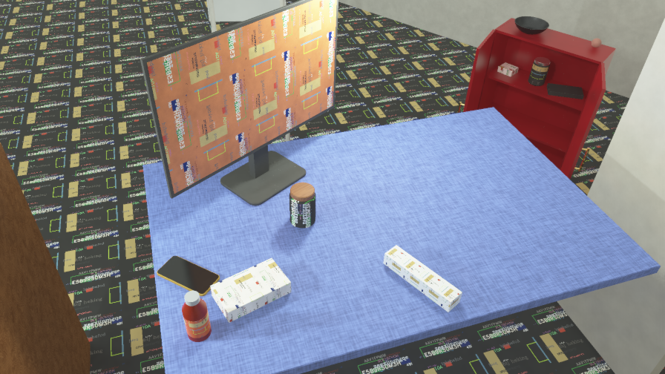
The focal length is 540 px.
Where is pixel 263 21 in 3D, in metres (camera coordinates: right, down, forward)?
(-0.169, -0.407, 1.330)

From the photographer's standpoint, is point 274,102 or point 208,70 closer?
point 208,70

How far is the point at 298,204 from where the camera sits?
139.9 centimetres

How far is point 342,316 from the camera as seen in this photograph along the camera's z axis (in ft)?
4.073

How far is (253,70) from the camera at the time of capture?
1.379 metres

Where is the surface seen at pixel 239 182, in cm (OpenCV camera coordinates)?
(-27.4, -1.4, 158.8)

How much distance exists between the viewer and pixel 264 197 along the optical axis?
153.7 cm

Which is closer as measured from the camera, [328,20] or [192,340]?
[192,340]

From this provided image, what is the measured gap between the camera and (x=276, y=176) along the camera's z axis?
1.611m

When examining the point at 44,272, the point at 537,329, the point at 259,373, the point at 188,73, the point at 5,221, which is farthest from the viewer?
the point at 537,329

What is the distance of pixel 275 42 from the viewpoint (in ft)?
4.574

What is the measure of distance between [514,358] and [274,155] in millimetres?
1238

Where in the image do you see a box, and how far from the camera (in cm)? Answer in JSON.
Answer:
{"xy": [250, 289], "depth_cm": 124.6}

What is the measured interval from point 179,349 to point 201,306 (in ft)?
0.392

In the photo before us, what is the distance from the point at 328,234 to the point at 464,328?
3.376 feet

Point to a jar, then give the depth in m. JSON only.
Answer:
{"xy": [302, 205], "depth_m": 1.400}

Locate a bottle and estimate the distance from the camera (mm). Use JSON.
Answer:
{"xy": [196, 317], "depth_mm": 1124}

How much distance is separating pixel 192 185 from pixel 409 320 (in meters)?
0.644

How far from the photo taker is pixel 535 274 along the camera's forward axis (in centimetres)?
135.6

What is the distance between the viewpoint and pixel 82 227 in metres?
2.574

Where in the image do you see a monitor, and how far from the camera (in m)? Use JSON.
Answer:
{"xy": [243, 97], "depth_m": 1.395}
